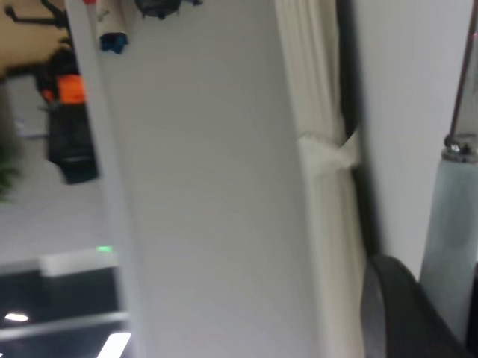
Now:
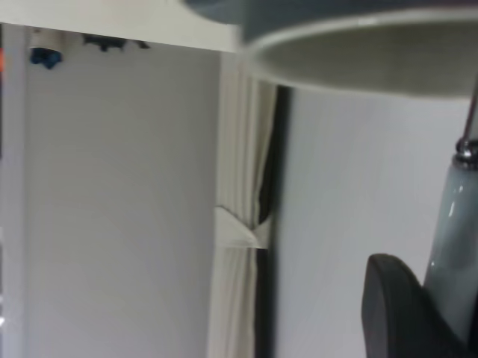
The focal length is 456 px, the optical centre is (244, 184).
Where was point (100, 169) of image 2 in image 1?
[184, 135]
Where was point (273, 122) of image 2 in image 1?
[338, 31]
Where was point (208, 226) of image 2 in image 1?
[298, 166]
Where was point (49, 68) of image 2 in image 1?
[119, 52]
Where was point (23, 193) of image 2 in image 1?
[124, 172]
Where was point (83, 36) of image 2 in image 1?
[139, 8]
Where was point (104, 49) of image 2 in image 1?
[162, 17]
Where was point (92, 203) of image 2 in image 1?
[185, 168]
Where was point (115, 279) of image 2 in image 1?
[222, 235]
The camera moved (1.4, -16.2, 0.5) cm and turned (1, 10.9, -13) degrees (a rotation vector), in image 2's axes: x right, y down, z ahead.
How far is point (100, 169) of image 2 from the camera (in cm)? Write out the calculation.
Same point in image 1: (184, 135)
Lens distortion: small
With the camera's turn undone = (184, 135) rotated by (-1, -10.9, 13) degrees = (106, 118)
Disparity in y = 118 − 169 = -51 px
Pixels from centre = 118 − 184 = -66 px
Depth = (focal length × move down − pixels from centre × move ahead) / disparity = (456 × (-16.2) − (-66) × 0.5) / (-51) = (-7387.2 − (-33)) / (-51) = -7354.2 / (-51) = 144.2 cm
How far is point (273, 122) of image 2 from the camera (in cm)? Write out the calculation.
Same point in image 1: (338, 31)
Lens distortion: small
With the camera's turn undone = (338, 31) rotated by (-1, -10.9, 13) degrees = (280, 58)
Disparity in y = 58 − 122 = -64 px
Pixels from centre = 58 − 184 = -126 px
Depth = (focal length × move down − pixels from centre × move ahead) / disparity = (456 × (-16.2) − (-126) × 0.5) / (-64) = (-7387.2 − (-63)) / (-64) = -7324.2 / (-64) = 114.4 cm
